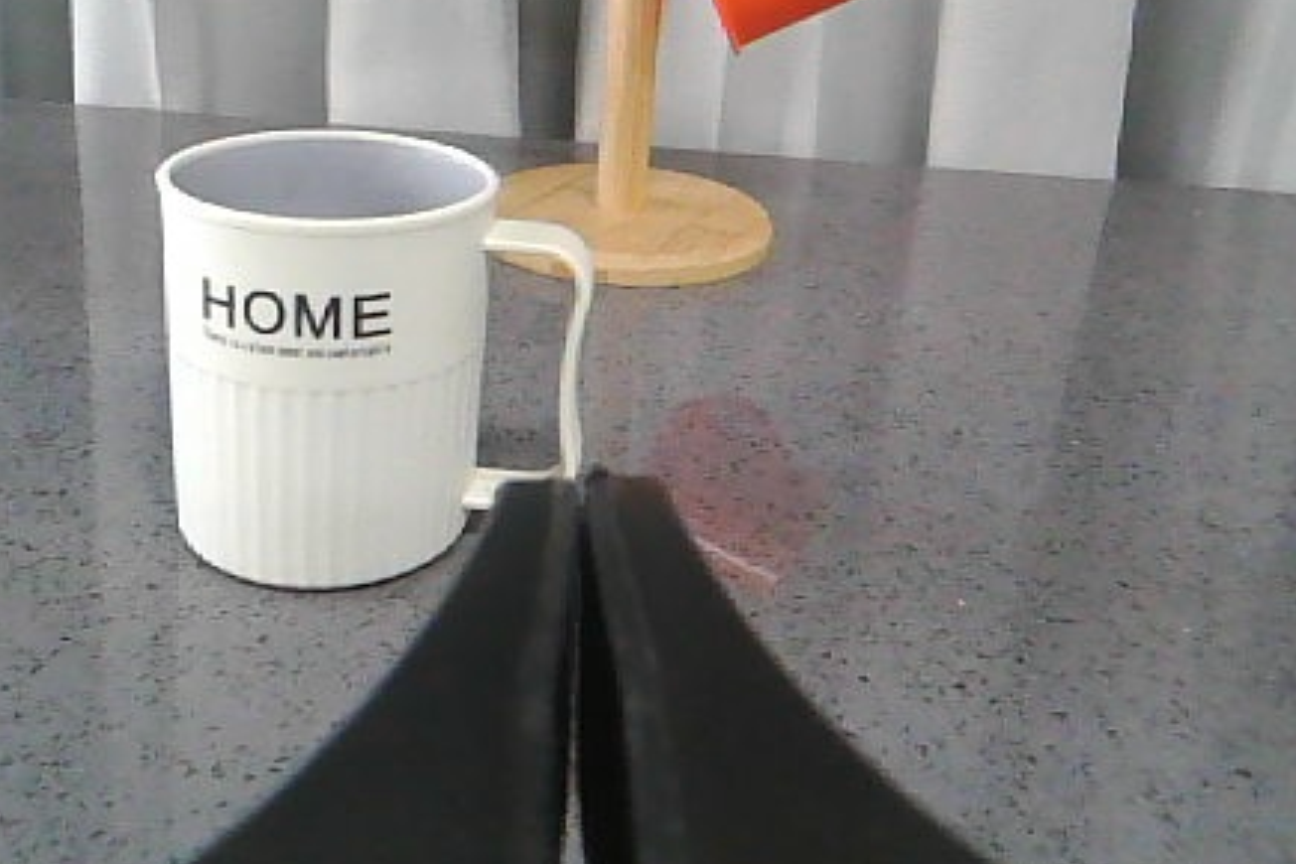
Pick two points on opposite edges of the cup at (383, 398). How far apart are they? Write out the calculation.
True span: about 11.7 cm
Edge pixels: (368, 134), (394, 577)
Span in pixels = sqrt((394 - 368)^2 + (577 - 134)^2) = 444 px
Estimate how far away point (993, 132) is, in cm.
74.7
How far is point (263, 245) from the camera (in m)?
0.326
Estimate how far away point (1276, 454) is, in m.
0.460
